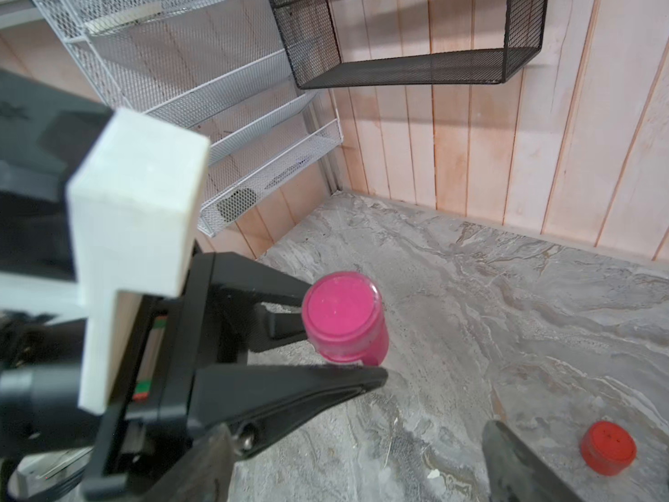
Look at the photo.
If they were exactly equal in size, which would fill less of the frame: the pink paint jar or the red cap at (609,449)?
The red cap.

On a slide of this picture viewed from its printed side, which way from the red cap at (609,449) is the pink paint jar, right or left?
Left.

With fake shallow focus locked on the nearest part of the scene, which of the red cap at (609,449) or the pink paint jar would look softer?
The red cap.

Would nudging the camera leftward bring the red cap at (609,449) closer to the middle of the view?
No.

